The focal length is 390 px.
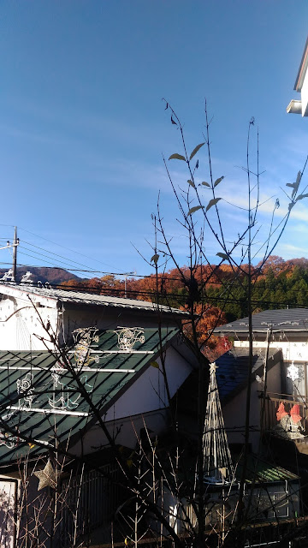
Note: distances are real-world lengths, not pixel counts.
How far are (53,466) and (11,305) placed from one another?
655cm

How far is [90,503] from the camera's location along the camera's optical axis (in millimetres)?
5621

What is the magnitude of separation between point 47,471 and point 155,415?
12.4 ft

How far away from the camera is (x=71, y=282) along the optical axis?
68.8ft

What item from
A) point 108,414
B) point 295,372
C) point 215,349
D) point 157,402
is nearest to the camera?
point 108,414

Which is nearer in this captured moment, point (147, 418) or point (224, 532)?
point (224, 532)

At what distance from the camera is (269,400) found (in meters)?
11.4

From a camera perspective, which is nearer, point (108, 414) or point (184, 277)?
point (184, 277)

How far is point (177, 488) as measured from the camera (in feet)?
5.80

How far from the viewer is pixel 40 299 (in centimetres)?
944

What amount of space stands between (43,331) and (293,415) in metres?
6.49

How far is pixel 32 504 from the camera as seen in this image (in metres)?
4.98

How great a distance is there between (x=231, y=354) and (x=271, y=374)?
177 cm

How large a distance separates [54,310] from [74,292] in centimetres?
393

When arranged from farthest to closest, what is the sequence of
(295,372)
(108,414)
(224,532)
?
(295,372)
(108,414)
(224,532)

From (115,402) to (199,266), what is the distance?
16.4 ft

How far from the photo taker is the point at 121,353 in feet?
26.2

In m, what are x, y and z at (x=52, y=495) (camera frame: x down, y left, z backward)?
(2.30, 1.05, -4.05)

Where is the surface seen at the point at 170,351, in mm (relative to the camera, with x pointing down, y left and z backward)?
(1692, -365, -8508)

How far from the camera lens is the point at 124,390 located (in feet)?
21.6

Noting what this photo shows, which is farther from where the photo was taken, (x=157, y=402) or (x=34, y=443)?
(x=157, y=402)

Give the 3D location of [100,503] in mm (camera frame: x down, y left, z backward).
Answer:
(3395, 790, -5754)

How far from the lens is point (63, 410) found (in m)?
6.14
